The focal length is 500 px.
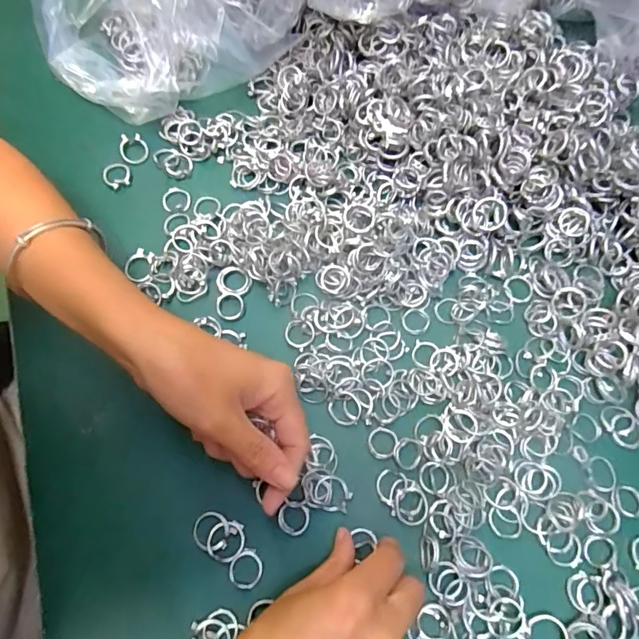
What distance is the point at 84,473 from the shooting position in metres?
0.30

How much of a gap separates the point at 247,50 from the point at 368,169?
0.486 ft

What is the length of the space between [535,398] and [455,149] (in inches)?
7.59

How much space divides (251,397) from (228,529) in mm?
99

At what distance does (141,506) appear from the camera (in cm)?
30.0

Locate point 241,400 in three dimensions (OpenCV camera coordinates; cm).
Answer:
(-4.0, 4.2, 25.5)

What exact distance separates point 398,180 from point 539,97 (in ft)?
0.44

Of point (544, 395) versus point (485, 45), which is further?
point (485, 45)

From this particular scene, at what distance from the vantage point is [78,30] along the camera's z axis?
1.446 feet

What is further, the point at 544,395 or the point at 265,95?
the point at 265,95

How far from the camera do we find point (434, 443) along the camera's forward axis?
1.064 ft

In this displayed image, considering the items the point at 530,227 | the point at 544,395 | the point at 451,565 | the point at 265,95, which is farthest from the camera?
the point at 265,95

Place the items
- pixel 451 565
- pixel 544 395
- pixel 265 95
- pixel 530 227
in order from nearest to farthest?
pixel 451 565
pixel 544 395
pixel 530 227
pixel 265 95

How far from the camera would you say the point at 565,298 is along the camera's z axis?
371 mm

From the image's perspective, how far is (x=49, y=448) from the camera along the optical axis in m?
0.30

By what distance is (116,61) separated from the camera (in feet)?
1.41

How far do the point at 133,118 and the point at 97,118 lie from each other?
4.4 centimetres

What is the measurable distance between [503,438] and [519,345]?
2.81 inches

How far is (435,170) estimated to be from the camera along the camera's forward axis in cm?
38.2

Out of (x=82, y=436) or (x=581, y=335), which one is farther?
(x=581, y=335)

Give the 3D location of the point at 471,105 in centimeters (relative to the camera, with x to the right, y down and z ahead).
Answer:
(11.9, -16.8, 38.8)

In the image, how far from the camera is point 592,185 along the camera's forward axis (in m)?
0.39

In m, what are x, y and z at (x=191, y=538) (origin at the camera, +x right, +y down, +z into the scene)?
(-0.077, 0.131, 0.297)
